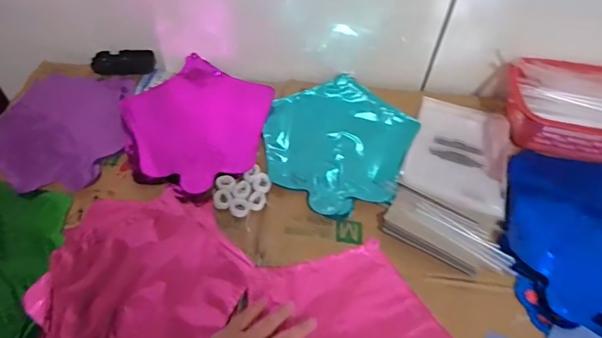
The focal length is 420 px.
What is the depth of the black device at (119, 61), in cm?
77.0
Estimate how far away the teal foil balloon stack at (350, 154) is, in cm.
62.3
